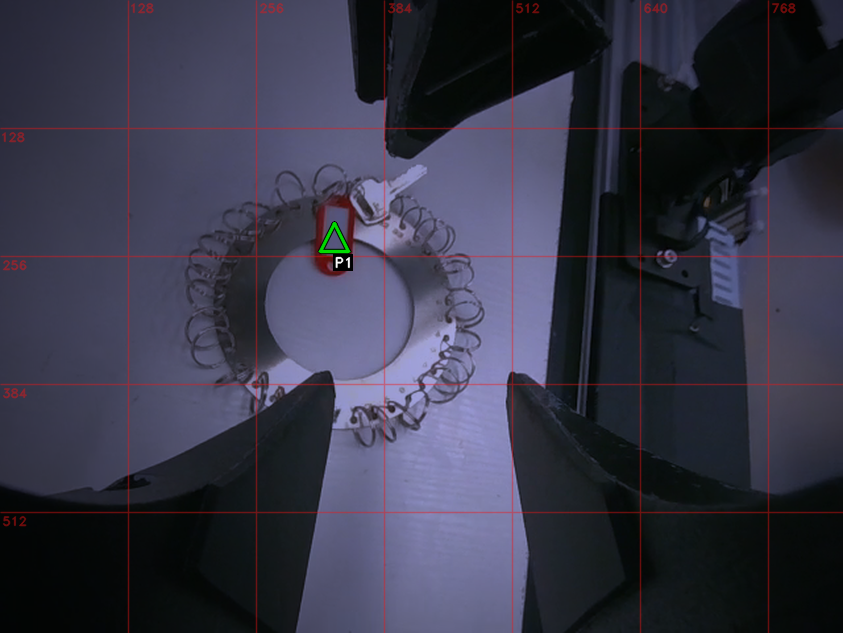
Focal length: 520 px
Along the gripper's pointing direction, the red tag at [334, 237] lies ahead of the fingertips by 154 millimeters.
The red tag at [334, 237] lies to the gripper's left.
